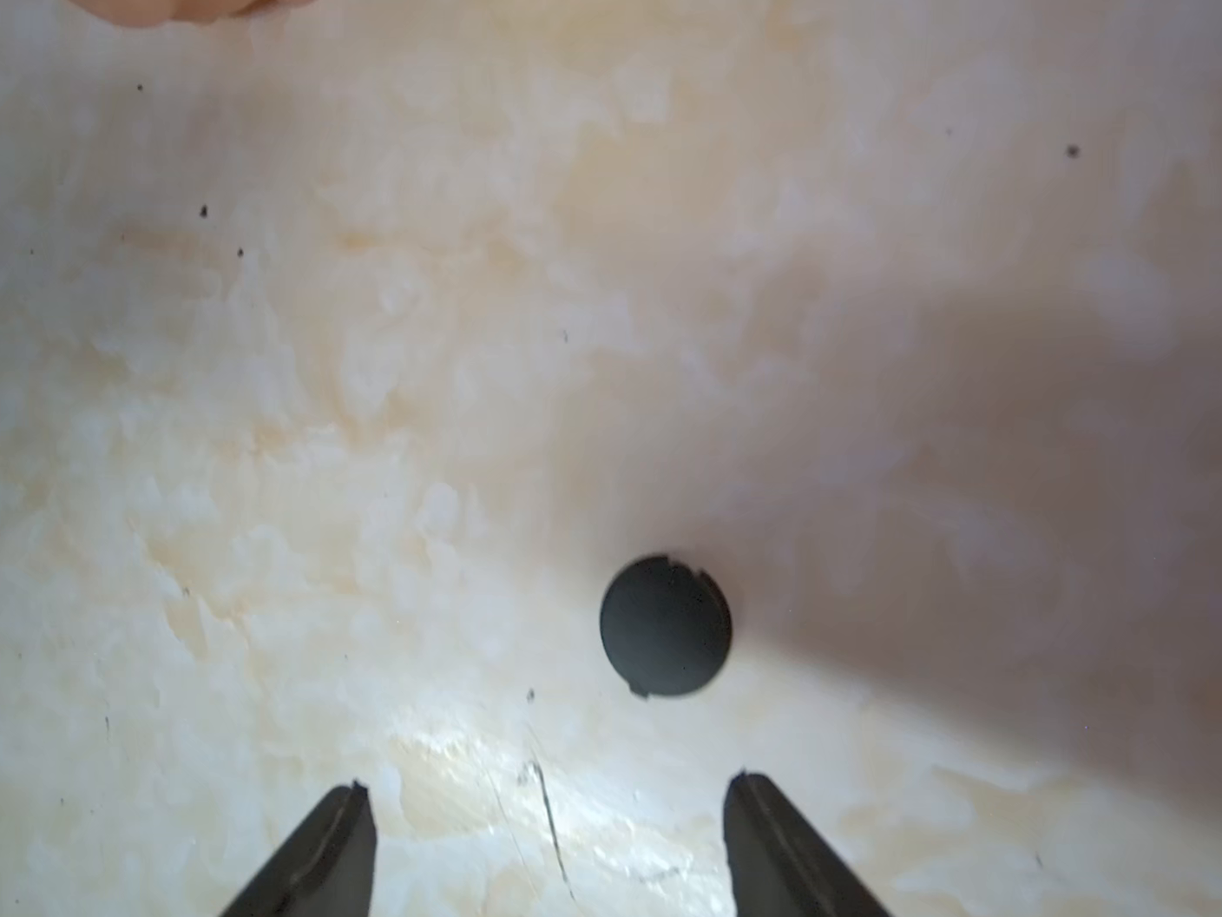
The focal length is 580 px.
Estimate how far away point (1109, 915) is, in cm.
12.9
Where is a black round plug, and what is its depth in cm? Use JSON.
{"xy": [667, 627], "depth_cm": 16.0}
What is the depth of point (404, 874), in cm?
18.5
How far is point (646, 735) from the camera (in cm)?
16.3
